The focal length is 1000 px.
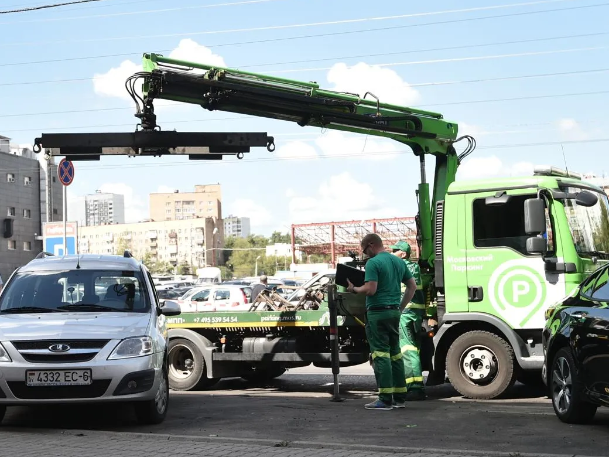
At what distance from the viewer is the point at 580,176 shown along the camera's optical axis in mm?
13326

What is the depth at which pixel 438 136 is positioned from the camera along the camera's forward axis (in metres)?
13.6

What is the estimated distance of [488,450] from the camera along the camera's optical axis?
25.6ft

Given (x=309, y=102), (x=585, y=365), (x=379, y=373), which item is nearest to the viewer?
(x=585, y=365)

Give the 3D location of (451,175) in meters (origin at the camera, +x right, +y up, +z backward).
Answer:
(1.97, 0.71, -13.67)

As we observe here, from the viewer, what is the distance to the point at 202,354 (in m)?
13.3

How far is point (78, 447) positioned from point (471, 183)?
6297mm

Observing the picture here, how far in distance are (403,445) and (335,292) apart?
4.29m

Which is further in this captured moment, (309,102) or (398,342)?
(309,102)

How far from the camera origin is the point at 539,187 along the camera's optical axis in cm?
1201

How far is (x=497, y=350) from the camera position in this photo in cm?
1180

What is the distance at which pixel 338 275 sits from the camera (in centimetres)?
1185

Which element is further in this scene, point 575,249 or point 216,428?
point 575,249

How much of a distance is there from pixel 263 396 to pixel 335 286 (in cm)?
177

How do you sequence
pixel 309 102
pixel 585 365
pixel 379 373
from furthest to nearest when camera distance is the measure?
pixel 309 102 > pixel 379 373 > pixel 585 365

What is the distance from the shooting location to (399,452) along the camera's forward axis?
25.1 ft

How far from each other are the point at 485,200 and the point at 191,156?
3710mm

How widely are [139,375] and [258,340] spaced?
4211 millimetres

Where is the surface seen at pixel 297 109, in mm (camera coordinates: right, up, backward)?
(-91, 1543, -13142)

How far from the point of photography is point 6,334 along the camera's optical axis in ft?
29.5

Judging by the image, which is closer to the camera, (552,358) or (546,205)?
(552,358)

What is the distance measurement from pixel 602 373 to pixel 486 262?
3.66 m

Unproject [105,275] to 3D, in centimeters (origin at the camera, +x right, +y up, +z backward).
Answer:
(-208, -49, -1040)
